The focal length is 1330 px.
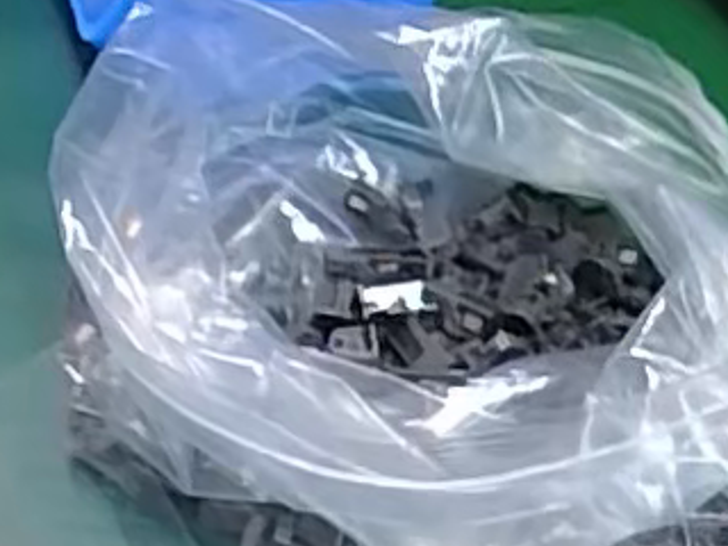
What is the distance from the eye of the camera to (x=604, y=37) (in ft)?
1.187

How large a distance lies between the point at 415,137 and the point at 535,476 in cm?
15.2

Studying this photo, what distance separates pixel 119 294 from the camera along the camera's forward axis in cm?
31.9

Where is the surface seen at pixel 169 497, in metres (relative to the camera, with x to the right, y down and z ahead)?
(-0.052, 0.059, 0.348)

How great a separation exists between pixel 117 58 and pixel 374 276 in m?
0.094

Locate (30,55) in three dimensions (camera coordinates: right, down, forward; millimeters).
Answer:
(-123, -80, 495)

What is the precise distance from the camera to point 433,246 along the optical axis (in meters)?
0.383

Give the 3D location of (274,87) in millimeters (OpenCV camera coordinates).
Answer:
(-28, -57, 412)

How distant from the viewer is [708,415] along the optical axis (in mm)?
293

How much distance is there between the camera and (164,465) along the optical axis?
1.104 feet

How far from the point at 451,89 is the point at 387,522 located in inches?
5.02

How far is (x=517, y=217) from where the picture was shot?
40.3cm

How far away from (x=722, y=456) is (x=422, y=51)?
0.134 m

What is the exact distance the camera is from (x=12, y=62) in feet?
1.606

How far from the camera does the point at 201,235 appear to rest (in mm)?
346

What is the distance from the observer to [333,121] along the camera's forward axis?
1.345 feet

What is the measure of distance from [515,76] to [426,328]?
0.232 feet
